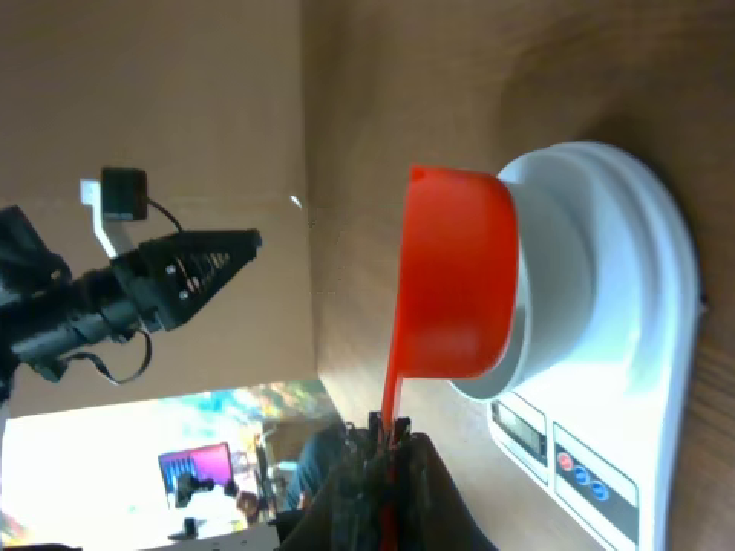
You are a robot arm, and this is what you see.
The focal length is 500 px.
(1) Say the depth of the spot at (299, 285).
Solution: approximately 109.0 centimeters
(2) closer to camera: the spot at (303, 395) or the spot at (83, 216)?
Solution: the spot at (83, 216)
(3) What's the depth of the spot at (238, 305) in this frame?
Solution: approximately 105.3 centimeters
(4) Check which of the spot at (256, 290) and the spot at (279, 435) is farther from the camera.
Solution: the spot at (279, 435)
